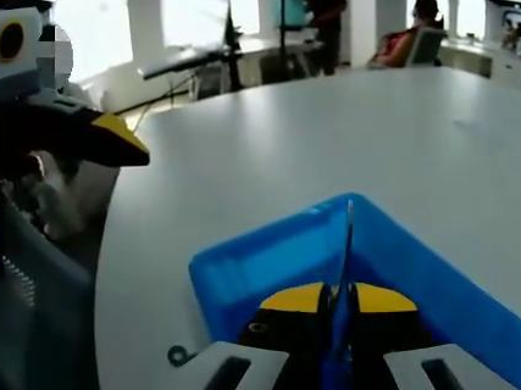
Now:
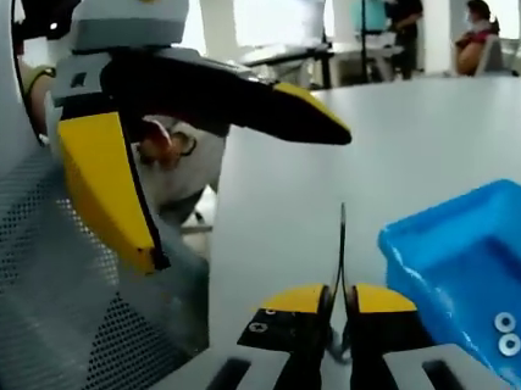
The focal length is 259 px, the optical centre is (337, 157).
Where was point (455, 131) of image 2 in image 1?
[344, 130]
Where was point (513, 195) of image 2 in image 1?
[362, 211]
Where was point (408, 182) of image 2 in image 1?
[274, 192]
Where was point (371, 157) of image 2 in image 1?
[246, 167]
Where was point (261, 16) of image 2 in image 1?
[187, 16]
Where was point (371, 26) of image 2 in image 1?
[291, 22]
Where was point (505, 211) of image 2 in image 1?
[357, 228]
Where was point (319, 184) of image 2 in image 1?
[190, 200]
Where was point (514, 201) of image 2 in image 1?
[365, 218]
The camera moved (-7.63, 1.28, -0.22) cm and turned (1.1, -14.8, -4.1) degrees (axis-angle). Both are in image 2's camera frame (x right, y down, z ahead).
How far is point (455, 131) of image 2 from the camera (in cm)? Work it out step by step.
Match in image 1: (344, 130)
Lens distortion: too large to triangulate
Depth by eye ≈ 39.2 cm
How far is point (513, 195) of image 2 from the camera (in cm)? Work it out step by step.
Match in image 1: (362, 211)
Lens distortion: too large to triangulate
Depth by eye ≈ 16.3 cm
